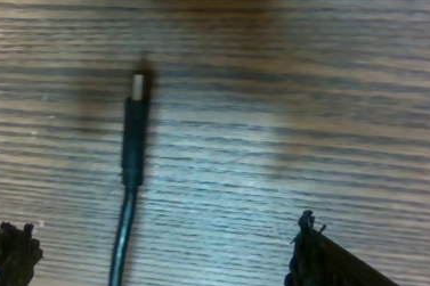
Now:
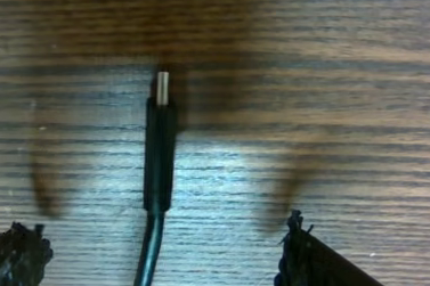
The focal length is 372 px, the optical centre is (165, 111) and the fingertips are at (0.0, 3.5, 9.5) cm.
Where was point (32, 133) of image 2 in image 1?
[44, 121]
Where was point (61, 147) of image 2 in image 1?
[65, 133]
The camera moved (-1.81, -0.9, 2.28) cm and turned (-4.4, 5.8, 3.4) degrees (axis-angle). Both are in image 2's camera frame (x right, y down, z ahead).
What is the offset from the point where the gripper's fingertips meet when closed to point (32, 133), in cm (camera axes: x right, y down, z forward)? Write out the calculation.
In image 1: (44, 121)
Lens distortion: small
Without the rotation = (44, 121) rotated by (4.4, -5.8, -3.4) degrees = (1, 101)
Disparity in y = 101 - 133 = -32 px
Pixels from centre = 101 - 111 = -10 px
Depth = (focal length * move down - pixels from centre * move ahead) / disparity = (372 * (-0.9) - (-10) * 2.28) / (-32) = (-334.8 - (-22.8)) / (-32) = -312 / (-32) = 9.8 cm
Right of the camera = (x - centre x) * depth / focal length = (32 - 165) * 9.8 / 372 = -3.5 cm
Down from the camera = (y - centre y) * depth / focal length = (133 - 111) * 9.8 / 372 = 0.6 cm
From the fingertips = (right, down, depth) - fingertips = (-3.5, 0.6, 9.8) - (0.0, 3.5, 9.5) = (-3.5, -2.9, 0.3) cm
Between the fingers? no
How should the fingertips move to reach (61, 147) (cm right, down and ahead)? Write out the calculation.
In image 1: (65, 133)
Lens distortion: small
Without the rotation = (65, 133) rotated by (4.4, -5.8, -3.4) degrees = (24, 112)
Disparity in x = 24 - 61 = -37 px
Pixels from centre = 24 - 165 = -141 px
Depth = (focal length * move right - pixels from centre * move ahead) / disparity = (372 * (-1.81) - (-141) * 2.28) / (-37) = (-673.32 - (-321.48)) / (-37) = -351.84 / (-37) = 9.5 cm
Right of the camera = (x - centre x) * depth / focal length = (61 - 165) * 9.5 / 372 = -2.7 cm
Down from the camera = (y - centre y) * depth / focal length = (147 - 111) * 9.5 / 372 = 0.9 cm
From the fingertips = (right, down, depth) - fingertips = (-2.7, 0.9, 9.5) - (0.0, 3.5, 9.5) = (-2.7, -2.6, 0.0) cm
Between the fingers? no
